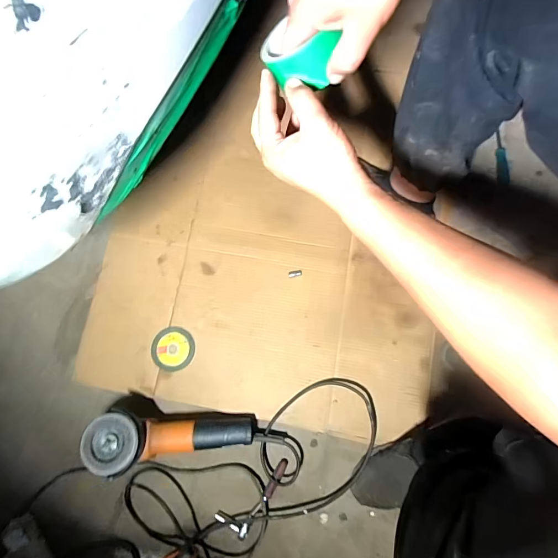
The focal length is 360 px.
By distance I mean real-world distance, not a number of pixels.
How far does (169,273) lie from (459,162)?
56.3 cm

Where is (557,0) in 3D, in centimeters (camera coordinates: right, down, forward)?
(21.8, -21.8, 28.1)

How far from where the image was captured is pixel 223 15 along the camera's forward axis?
447 mm

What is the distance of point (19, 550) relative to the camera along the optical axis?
0.63 meters

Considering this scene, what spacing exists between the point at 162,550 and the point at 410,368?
551mm

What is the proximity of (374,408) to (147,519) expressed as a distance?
45.9cm

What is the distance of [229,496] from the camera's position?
661 mm

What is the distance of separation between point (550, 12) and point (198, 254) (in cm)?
63.1

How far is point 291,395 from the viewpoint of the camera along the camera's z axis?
689 mm

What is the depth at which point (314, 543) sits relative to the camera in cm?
63.7

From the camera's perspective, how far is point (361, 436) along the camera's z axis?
0.67 meters

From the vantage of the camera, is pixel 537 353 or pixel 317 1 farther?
pixel 317 1

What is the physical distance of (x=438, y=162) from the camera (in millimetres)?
518

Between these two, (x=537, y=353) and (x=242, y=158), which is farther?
(x=242, y=158)

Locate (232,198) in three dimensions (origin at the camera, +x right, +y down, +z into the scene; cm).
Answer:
(-10.0, -17.5, 78.2)

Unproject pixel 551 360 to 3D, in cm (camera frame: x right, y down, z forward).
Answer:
(18.5, 5.5, 24.3)

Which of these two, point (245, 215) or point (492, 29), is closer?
point (492, 29)

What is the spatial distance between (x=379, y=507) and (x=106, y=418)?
50.5 centimetres

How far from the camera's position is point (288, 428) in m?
0.69

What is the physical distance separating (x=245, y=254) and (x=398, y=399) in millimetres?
415

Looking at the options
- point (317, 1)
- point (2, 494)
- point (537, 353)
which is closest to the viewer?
point (537, 353)

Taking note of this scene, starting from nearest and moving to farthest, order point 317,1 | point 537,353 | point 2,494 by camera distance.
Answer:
point 537,353 → point 317,1 → point 2,494

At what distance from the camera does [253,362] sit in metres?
0.71
